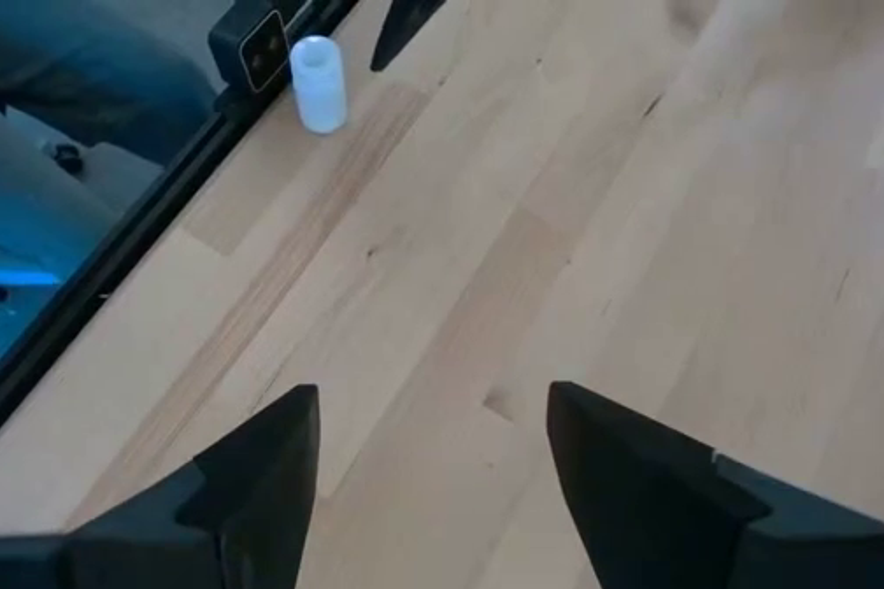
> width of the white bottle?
3.3 centimeters.
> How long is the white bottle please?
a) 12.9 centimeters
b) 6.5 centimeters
b) 6.5 centimeters
